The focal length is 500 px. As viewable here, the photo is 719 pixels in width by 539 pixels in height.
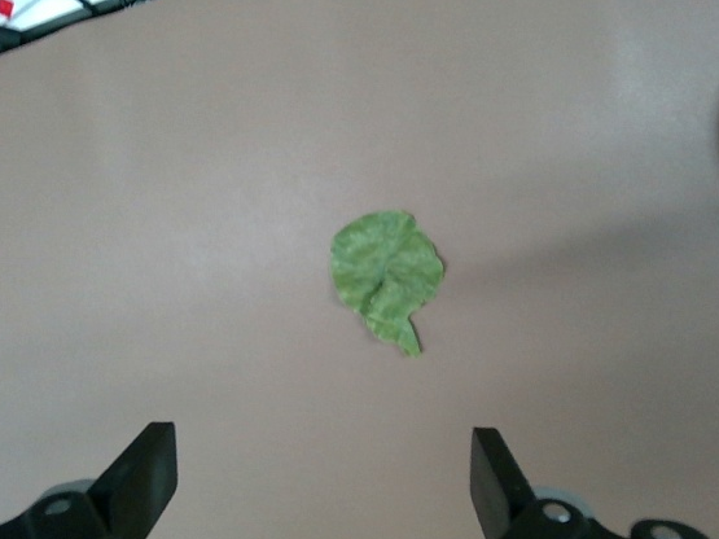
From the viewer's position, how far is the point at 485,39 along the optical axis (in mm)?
475

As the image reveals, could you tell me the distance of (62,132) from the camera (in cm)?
53.0

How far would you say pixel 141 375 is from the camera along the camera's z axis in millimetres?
551

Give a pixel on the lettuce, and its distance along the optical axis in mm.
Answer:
(385, 276), 502 mm

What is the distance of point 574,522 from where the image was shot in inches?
4.03

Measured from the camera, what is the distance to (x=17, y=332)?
1.842ft

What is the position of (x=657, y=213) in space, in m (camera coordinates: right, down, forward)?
(0.284, -0.054, 0.477)

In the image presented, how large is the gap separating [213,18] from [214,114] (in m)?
0.10

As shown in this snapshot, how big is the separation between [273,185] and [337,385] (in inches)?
8.56

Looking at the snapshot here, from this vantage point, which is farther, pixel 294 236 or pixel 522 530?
pixel 294 236

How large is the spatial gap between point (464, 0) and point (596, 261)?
281 millimetres

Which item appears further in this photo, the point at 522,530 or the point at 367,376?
the point at 367,376

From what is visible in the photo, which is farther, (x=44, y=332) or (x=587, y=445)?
(x=44, y=332)

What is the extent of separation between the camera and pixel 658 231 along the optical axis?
0.48 m

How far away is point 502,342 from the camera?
1.660 feet

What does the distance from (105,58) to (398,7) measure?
12.10 inches

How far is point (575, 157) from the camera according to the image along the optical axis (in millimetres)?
479

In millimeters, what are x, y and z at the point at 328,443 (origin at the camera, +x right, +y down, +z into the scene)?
(-33, 186, 537)
